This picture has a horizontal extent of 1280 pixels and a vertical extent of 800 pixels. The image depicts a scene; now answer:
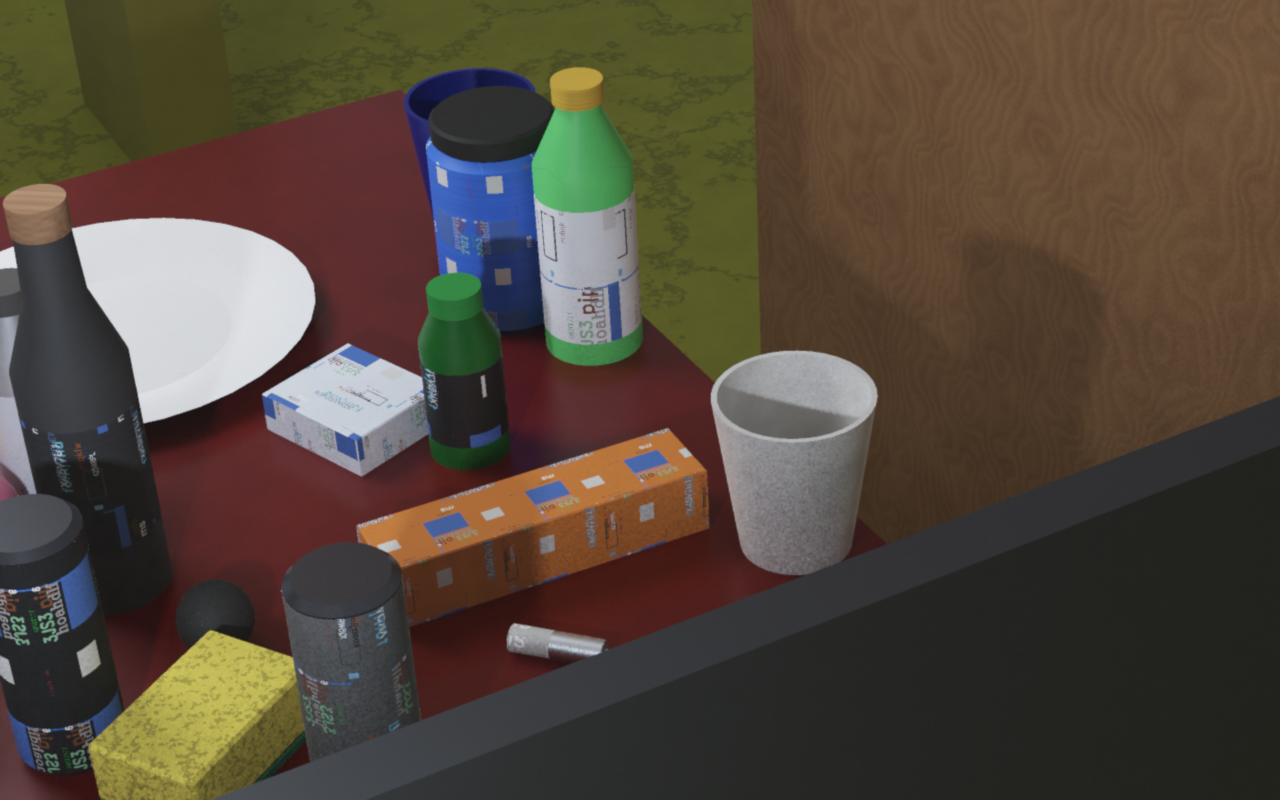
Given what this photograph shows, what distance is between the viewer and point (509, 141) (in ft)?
4.567

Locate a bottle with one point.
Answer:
[82,405]

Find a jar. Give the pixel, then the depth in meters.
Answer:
(490, 196), 1.406 meters

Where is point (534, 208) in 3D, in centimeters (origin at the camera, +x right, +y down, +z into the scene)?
(-6.3, -11.4, 141.9)

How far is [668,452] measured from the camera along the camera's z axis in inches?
50.47

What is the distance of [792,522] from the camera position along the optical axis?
1226 mm

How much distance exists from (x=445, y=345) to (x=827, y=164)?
0.626 m

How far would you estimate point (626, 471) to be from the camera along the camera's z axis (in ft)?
4.164

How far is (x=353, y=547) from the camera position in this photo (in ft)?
3.496

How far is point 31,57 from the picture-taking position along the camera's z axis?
333.3 centimetres

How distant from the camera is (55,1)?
3492mm

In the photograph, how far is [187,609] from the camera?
1197 millimetres

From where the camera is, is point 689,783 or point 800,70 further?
point 800,70

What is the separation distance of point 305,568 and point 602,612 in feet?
0.731

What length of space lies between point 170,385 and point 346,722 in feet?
1.380

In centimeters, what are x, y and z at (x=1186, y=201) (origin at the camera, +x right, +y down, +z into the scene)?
(33.3, -12.1, 146.0)

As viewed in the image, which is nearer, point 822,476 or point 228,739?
point 228,739

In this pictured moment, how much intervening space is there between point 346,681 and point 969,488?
851 millimetres

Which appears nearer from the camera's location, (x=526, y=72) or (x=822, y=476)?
(x=822, y=476)
